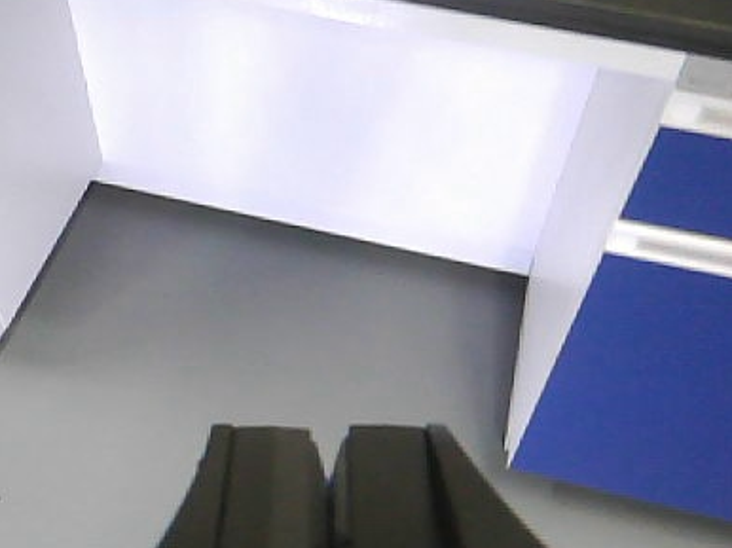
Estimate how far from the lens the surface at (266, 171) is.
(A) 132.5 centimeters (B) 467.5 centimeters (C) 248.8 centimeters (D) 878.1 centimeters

(A) 132.5 centimeters

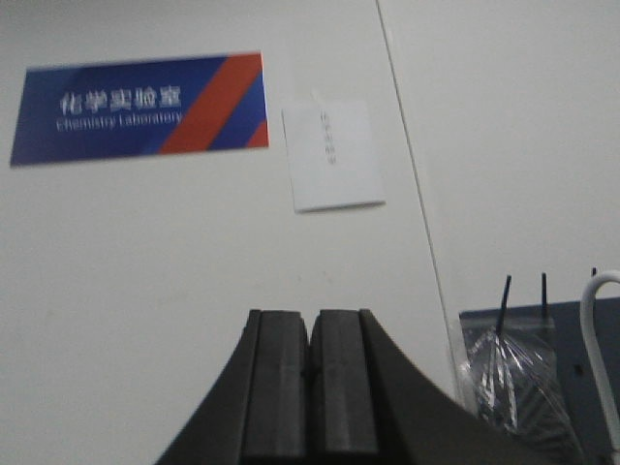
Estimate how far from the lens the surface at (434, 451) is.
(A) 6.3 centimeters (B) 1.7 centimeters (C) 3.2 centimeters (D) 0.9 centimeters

(A) 6.3 centimeters

